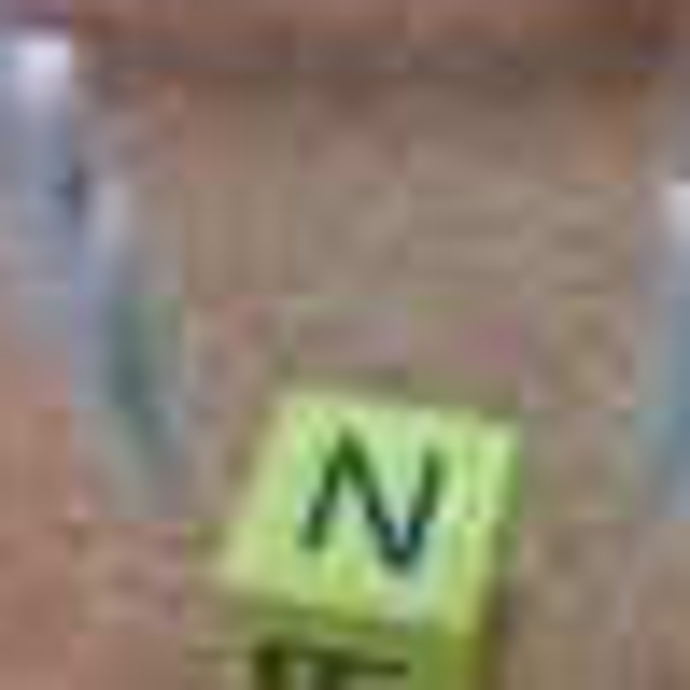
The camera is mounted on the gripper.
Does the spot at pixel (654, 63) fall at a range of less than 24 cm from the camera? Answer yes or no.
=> No
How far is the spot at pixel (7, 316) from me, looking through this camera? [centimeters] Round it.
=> 27 cm
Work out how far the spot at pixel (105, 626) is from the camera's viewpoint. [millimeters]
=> 222 mm
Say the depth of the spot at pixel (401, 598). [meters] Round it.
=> 0.18 m
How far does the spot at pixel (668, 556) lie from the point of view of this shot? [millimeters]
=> 226 mm
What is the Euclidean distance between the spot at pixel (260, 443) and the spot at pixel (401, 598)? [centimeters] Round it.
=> 7 cm
